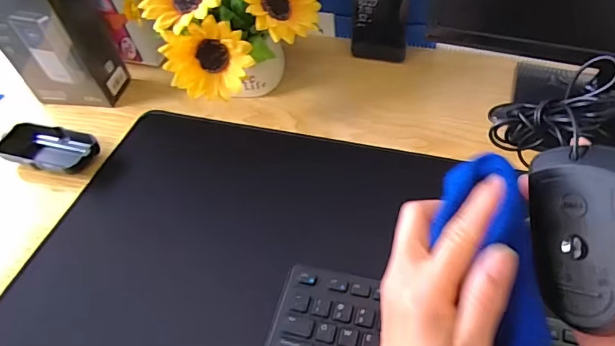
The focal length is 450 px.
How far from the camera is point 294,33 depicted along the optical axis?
0.49 meters

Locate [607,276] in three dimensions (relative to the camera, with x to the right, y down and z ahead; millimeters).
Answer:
(164, 56, 229)

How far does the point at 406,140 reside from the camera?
20.59 inches

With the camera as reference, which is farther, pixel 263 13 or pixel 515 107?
pixel 263 13

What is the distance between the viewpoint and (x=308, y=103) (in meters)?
0.59

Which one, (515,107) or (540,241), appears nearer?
(540,241)

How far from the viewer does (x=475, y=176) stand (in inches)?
9.66

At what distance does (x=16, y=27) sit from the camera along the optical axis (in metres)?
0.53

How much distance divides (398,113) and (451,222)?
1.110 feet

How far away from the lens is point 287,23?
49.1cm

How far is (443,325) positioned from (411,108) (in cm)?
37.8

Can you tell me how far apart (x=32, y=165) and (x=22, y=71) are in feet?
0.44

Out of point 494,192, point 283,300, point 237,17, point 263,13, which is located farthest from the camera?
point 237,17

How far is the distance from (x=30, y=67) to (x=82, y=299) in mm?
299

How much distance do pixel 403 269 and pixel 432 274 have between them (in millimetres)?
25

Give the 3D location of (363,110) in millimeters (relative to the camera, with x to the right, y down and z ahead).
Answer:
(75, -82, 579)

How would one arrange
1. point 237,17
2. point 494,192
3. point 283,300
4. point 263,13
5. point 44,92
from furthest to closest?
point 44,92 > point 237,17 > point 263,13 > point 283,300 > point 494,192

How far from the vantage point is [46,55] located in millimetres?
568

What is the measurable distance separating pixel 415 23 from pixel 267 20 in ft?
0.72

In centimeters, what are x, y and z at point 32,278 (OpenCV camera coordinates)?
(-26.1, 10.1, 46.6)

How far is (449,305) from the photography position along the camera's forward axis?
239mm

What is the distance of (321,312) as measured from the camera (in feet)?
1.26

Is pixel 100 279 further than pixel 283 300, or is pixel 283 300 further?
pixel 100 279
